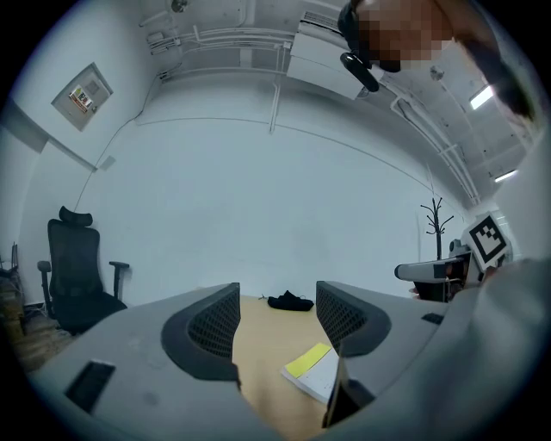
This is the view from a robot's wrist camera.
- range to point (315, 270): 81.8 centimeters
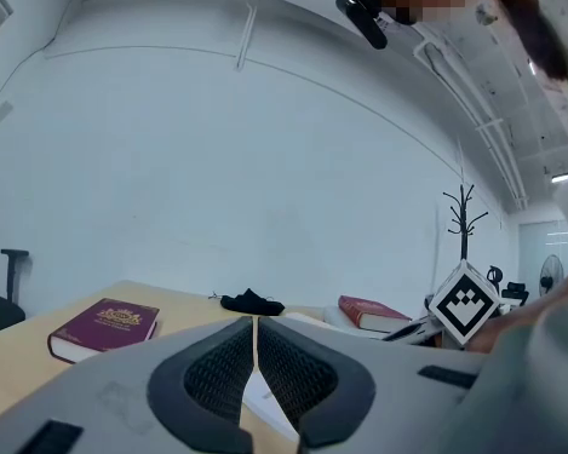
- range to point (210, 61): 79.9 centimeters
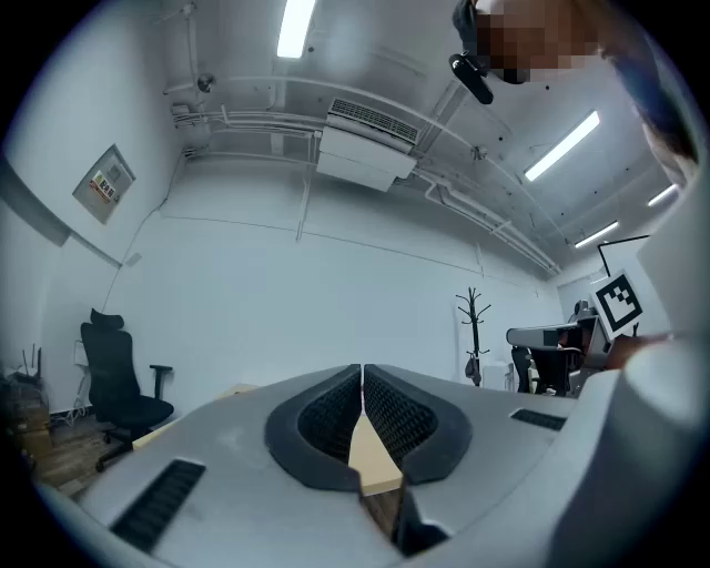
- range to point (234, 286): 118.9 centimeters
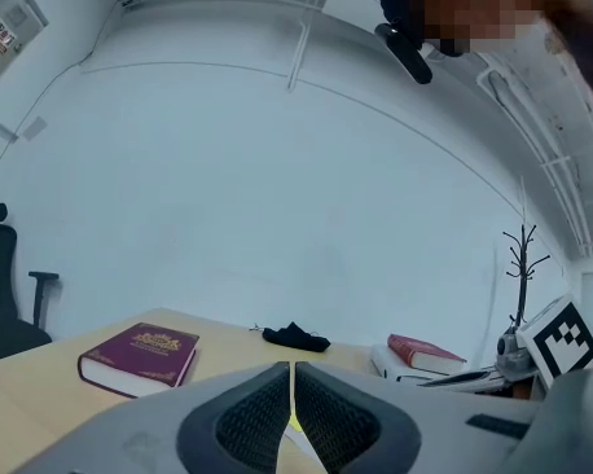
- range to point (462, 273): 104.2 centimeters
